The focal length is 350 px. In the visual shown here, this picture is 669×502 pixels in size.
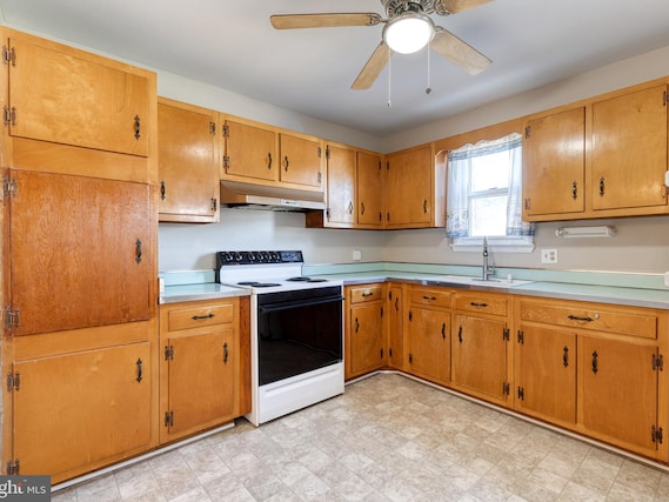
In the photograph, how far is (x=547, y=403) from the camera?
2.30 metres

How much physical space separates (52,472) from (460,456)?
7.11ft

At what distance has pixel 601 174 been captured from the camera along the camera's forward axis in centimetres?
229

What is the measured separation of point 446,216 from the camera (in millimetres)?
3520

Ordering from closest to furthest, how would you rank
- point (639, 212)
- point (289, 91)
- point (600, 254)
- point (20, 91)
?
point (20, 91), point (639, 212), point (600, 254), point (289, 91)

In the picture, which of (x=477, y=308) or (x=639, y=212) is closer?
(x=639, y=212)

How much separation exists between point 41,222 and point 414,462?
92.3 inches

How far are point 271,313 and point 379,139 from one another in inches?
109

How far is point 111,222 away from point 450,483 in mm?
2297

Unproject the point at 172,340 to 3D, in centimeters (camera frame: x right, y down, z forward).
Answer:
(-99, 55, 217)

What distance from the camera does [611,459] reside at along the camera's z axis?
197 centimetres

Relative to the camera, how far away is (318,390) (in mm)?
2766

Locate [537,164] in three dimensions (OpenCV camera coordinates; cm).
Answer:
(156, -67, 262)

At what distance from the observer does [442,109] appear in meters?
3.37

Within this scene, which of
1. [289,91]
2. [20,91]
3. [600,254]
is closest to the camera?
[20,91]

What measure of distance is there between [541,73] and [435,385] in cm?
267

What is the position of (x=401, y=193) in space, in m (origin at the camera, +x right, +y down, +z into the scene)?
(0.72, -0.62, 3.70)

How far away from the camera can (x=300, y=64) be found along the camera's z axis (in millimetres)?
2556

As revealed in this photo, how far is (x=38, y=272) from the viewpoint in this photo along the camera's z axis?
175 cm

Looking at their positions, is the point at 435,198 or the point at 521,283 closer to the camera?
the point at 521,283

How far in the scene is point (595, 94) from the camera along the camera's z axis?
2.54 m

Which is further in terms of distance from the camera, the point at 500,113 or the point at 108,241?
the point at 500,113

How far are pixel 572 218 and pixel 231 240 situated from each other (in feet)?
8.77
